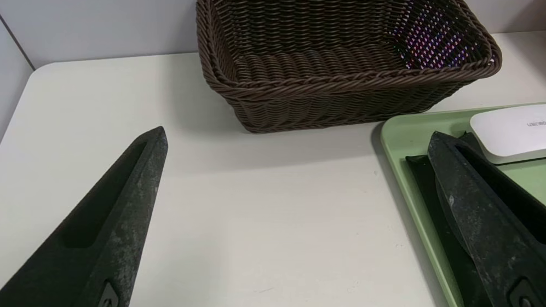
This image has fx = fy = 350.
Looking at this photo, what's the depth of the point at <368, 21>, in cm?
47.6

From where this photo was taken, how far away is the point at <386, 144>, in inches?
15.2

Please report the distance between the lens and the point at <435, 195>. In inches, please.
13.3

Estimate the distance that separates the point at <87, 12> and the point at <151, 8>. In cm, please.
7.7

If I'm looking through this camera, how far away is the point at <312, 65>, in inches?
18.4

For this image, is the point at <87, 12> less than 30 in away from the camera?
yes

